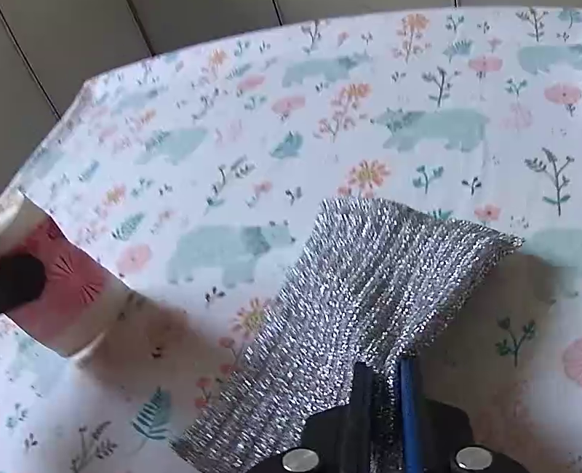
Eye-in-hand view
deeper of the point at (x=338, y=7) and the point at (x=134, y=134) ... The point at (x=338, y=7).
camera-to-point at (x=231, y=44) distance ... 38 cm.
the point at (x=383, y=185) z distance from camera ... 21 cm.
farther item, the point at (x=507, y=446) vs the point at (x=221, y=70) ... The point at (x=221, y=70).
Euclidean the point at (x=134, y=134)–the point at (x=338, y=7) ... 73 cm.
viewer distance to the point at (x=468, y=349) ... 14 cm.
